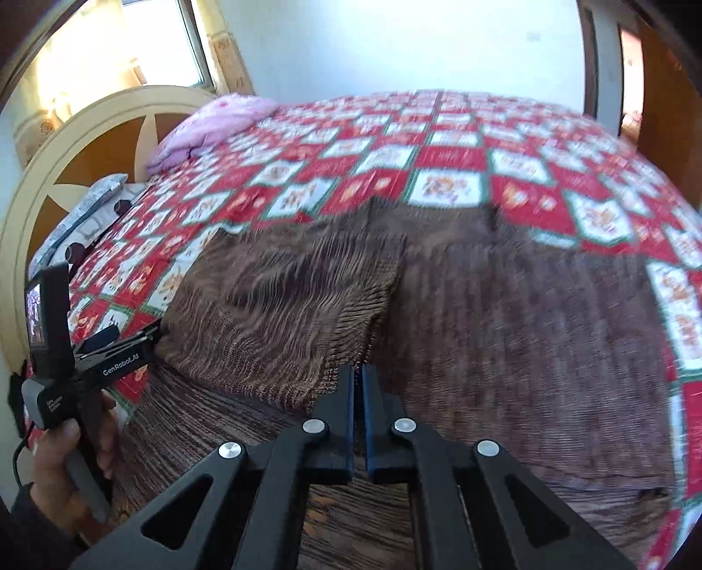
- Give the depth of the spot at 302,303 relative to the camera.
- The spot at 302,303 is at a depth of 188 mm.
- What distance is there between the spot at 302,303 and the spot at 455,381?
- Going straight from the spot at 302,303 to the spot at 455,381 covers 114 mm.
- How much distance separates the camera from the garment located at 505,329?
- The range from the camera to the garment located at 505,329 is 141 mm.
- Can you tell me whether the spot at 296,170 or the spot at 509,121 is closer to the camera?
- In the depth comparison of the spot at 296,170 and the spot at 509,121, the closer one is the spot at 296,170.
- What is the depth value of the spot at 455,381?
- From the viewpoint of this photo, the spot at 455,381 is 131 mm away.
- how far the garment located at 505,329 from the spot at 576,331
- The garment located at 505,329 and the spot at 576,331 are 53 mm apart.
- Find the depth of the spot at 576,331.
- The distance from the camera to the spot at 576,331 is 126 mm.
